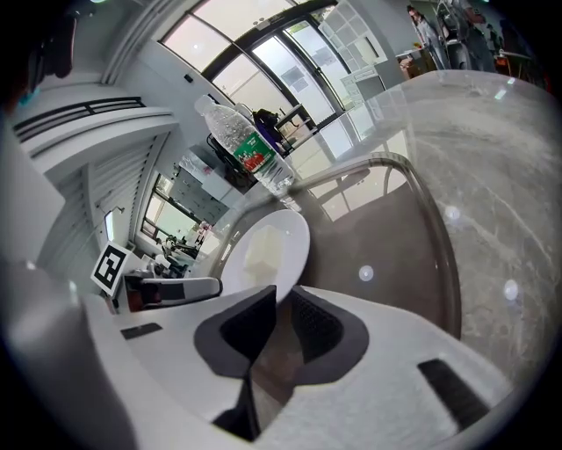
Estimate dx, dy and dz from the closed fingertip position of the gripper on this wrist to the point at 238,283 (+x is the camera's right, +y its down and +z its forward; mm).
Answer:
(-53, 33, 58)

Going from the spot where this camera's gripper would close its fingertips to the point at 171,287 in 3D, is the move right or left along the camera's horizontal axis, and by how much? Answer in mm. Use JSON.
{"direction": "left", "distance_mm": 123}

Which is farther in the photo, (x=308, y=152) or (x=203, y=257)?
(x=203, y=257)

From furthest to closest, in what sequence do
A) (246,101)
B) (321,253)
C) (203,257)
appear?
(246,101), (203,257), (321,253)

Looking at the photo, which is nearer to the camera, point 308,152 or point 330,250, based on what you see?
point 330,250

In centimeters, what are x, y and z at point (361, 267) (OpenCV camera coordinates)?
(6.5, 3.9, 9.6)

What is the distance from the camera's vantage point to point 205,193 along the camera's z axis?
2653mm

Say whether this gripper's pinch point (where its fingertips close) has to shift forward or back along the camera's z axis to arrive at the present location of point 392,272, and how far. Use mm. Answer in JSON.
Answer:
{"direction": "back", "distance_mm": 29}

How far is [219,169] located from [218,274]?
2791mm

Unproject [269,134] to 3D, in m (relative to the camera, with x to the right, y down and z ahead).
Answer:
(-0.244, -1.581, 2.179)

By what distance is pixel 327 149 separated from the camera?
10.16 inches

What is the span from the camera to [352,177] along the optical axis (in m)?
0.160

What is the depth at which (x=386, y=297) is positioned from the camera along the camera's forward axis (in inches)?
2.78

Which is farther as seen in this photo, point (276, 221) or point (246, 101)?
point (246, 101)

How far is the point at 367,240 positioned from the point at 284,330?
0.389ft

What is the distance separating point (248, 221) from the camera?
30.0cm

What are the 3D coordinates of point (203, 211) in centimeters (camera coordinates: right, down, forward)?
(-192.7, -21.0, 294.0)

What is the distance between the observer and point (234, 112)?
0.177 m

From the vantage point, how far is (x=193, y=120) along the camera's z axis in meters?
2.031

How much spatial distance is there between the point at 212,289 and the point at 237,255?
6.7 cm

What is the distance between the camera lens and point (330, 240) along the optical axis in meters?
0.132

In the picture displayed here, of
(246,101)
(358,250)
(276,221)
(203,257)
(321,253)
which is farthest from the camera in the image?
(246,101)

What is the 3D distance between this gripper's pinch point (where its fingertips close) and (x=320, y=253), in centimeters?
5.5

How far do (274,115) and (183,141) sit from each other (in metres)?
2.038

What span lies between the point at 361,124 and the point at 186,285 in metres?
0.428

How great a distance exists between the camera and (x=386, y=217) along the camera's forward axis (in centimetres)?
10.3

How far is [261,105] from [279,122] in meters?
0.700
